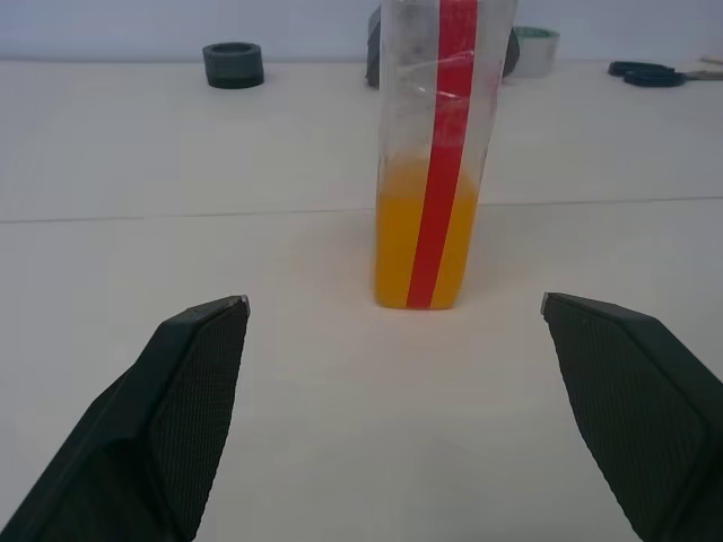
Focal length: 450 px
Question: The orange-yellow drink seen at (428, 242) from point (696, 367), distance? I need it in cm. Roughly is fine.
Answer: Just about 13 centimetres.

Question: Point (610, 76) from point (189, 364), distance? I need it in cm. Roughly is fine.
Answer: Just about 65 centimetres.

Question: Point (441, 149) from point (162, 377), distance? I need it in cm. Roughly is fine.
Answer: Just about 13 centimetres.

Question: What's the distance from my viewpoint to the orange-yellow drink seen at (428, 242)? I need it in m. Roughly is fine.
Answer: The orange-yellow drink seen at (428, 242) sits about 0.19 metres away.

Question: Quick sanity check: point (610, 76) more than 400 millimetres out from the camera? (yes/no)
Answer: Yes

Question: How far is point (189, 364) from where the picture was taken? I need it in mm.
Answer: It's roughly 69 millimetres from the lens.

